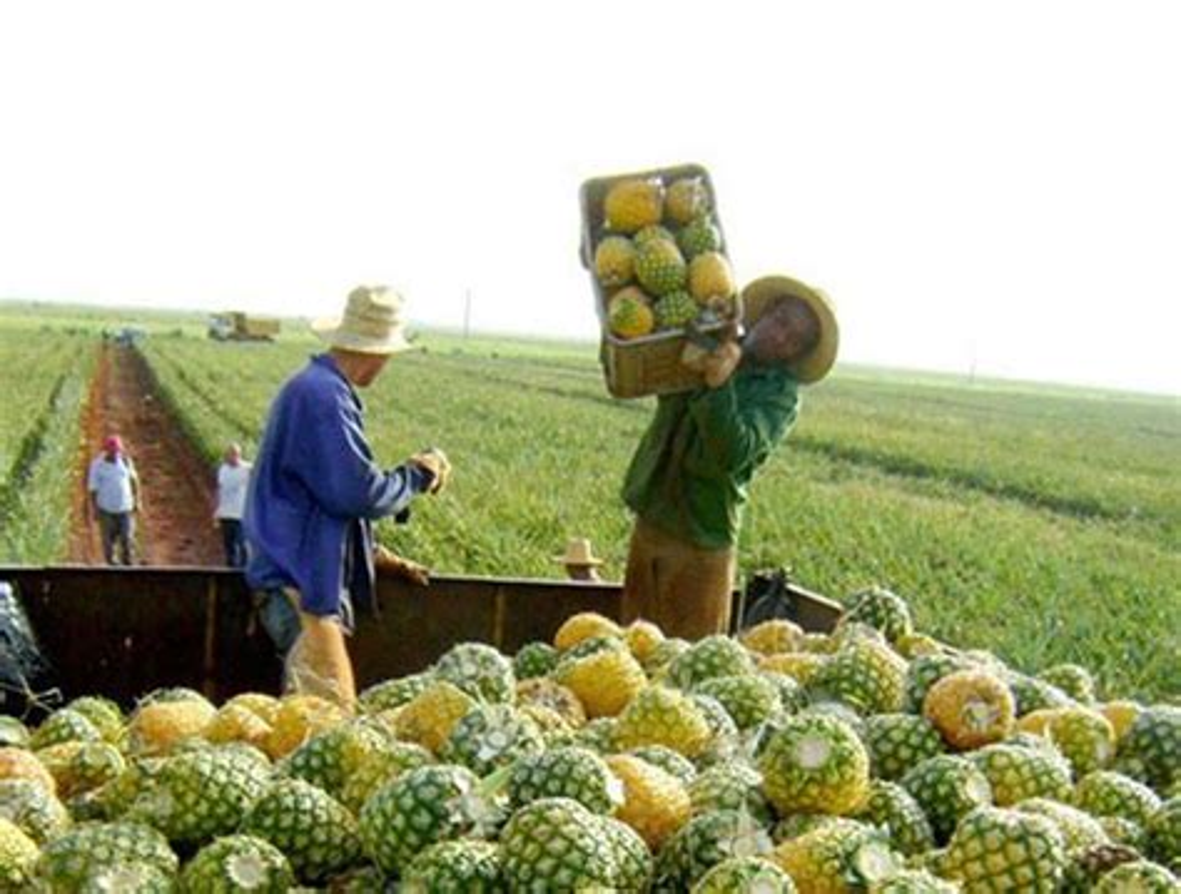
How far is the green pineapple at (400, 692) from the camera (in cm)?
372.7
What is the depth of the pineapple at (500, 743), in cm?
303.7
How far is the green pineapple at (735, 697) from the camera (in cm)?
348.2
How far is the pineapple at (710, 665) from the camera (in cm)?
378.5
